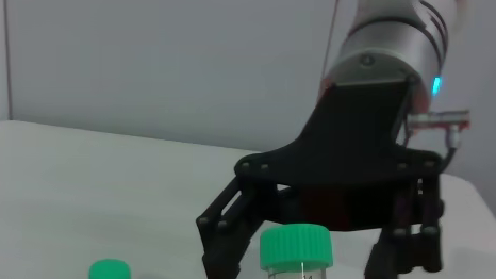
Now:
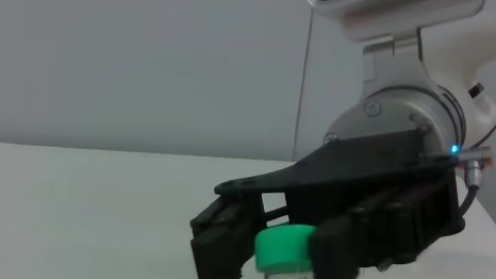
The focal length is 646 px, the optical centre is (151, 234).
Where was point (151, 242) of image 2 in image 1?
[165, 224]
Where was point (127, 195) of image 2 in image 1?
[142, 178]
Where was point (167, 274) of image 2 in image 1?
[179, 255]
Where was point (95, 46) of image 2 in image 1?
[119, 30]
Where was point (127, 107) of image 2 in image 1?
[146, 92]
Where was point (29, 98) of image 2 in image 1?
[51, 79]
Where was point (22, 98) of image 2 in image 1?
[44, 78]
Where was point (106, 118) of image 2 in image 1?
[126, 103]
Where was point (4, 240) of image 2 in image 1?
[22, 214]
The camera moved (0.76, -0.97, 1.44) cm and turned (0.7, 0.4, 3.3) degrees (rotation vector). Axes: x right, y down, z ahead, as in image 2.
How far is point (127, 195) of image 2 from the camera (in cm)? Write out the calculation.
Match in image 1: (142, 178)
Lens distortion: small
Without the rotation = (142, 178) rotated by (-0.7, -0.4, -3.3) degrees = (135, 187)
Parallax in x = 135 - 127 = 8 px, too small to triangulate
Estimated depth: about 67.4 cm
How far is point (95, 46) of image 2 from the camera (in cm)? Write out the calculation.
Match in image 1: (119, 30)
Lens distortion: small
Without the rotation = (119, 30) rotated by (-0.7, -0.4, -3.3) degrees = (103, 41)
Parallax in x = 103 - 95 = 8 px, too small to triangulate
Estimated depth: about 73.5 cm
